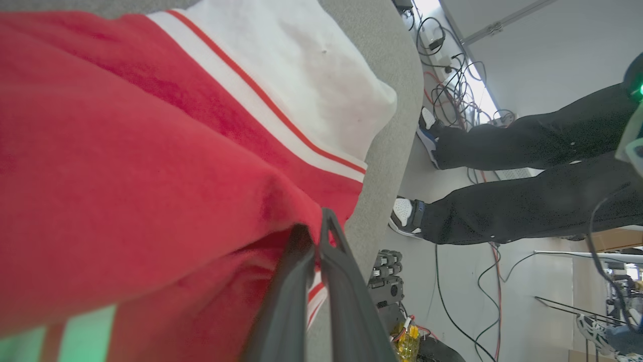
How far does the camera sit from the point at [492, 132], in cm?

roughly 72.7cm

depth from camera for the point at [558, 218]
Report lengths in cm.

roughly 53.1cm

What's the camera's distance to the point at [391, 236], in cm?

roughly 73.5cm

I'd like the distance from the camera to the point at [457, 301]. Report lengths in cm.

roughly 89.6cm

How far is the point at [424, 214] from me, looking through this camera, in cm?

roughly 71.6cm

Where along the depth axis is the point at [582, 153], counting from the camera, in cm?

roughly 57.7cm

